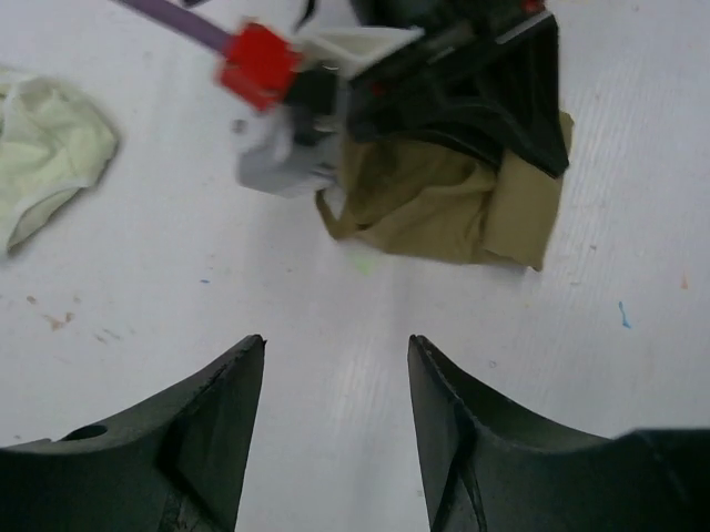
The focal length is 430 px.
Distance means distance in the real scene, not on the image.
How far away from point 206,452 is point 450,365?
0.062 metres

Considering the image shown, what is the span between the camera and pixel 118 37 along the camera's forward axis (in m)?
0.331

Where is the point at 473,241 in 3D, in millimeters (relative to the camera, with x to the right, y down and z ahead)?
(67, -17, 261)

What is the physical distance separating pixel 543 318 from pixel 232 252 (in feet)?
0.683

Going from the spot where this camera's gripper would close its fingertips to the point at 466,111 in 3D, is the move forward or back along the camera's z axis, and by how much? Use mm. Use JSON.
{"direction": "forward", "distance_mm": 36}

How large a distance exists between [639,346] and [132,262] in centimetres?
34.1

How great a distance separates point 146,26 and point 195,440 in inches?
13.94

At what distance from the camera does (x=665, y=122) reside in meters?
0.252

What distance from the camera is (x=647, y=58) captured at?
10.06 inches

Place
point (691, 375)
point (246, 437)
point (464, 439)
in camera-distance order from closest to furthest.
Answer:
1. point (464, 439)
2. point (246, 437)
3. point (691, 375)

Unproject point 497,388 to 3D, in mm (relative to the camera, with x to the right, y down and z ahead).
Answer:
(83, 73, 263)

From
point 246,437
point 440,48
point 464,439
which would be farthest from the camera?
point 440,48

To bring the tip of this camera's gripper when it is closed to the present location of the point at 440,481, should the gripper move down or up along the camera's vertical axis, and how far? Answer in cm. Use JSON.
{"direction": "down", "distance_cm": 2.3}

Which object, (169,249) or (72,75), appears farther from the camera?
(72,75)

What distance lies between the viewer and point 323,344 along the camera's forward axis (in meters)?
0.286

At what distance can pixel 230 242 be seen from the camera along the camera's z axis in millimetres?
303

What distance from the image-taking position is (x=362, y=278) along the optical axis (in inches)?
11.13

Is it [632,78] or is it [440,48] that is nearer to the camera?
[440,48]

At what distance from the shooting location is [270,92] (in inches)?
5.02

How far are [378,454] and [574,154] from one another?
0.730ft

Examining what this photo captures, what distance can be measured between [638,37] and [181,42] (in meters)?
0.309

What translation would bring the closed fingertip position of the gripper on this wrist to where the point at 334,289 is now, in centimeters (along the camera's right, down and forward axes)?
(-1.0, -1.1, 13.8)

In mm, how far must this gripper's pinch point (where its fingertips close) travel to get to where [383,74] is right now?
106

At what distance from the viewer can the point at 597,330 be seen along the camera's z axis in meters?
0.253

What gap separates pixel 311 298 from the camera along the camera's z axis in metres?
0.289

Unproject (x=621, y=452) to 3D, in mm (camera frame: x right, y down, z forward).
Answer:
(23, 16, 38)
